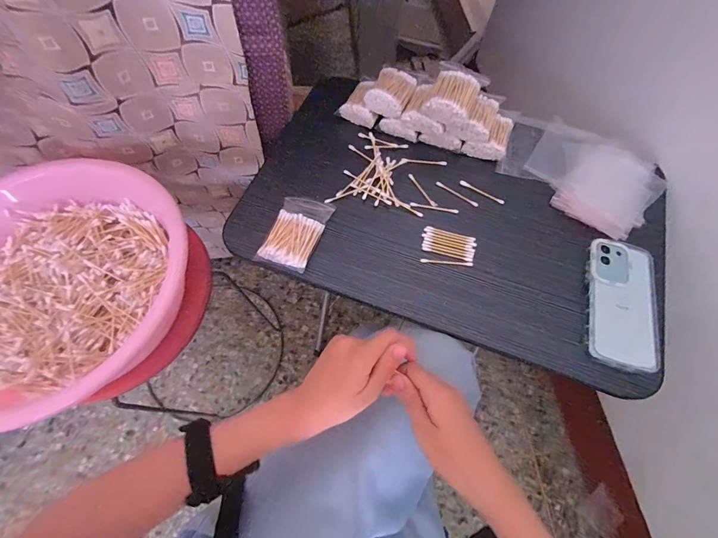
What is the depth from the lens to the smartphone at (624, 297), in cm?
42.3
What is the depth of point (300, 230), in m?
0.453
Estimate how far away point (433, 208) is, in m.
0.492
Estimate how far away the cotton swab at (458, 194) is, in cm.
50.4
